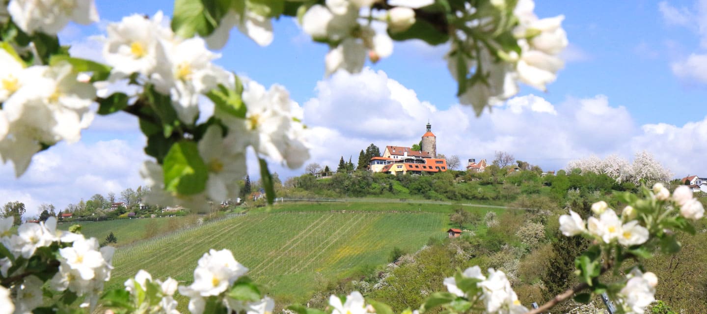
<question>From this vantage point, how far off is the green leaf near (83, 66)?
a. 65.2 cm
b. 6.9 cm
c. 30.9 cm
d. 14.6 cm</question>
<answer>c</answer>
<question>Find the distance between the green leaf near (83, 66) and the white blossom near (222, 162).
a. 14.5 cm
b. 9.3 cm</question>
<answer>b</answer>
